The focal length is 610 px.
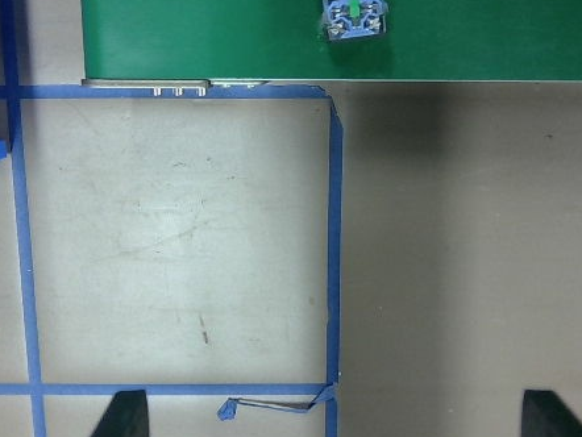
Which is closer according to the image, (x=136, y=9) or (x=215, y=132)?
(x=136, y=9)

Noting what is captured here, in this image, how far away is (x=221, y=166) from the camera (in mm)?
462

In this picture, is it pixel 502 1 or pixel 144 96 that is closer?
pixel 502 1

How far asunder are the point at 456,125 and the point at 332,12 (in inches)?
6.05

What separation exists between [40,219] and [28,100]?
3.57 inches

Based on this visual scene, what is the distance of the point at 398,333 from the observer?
494 millimetres

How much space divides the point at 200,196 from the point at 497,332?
0.849ft

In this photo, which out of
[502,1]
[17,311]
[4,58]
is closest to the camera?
[502,1]

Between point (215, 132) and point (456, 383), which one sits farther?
point (456, 383)

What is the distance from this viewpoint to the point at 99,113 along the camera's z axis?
0.45 m

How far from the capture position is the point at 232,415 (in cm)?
51.1

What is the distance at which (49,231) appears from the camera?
0.47 m

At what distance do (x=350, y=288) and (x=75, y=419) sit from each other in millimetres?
251

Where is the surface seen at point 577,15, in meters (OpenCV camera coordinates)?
(0.177, -0.126, 0.370)

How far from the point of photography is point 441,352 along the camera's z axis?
49.8cm

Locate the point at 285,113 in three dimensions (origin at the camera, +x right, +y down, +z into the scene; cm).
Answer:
(-0.4, -7.8, 45.2)

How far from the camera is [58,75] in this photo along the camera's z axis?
446 mm

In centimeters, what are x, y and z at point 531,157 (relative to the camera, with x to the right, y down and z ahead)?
(18.2, -4.6, 46.0)

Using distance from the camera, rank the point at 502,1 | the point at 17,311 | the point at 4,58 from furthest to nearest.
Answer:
1. the point at 17,311
2. the point at 4,58
3. the point at 502,1

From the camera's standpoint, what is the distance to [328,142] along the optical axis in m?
0.46

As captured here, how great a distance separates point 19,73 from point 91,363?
0.23 metres

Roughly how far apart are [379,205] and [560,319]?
17.3 cm

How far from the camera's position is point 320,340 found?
1.625ft
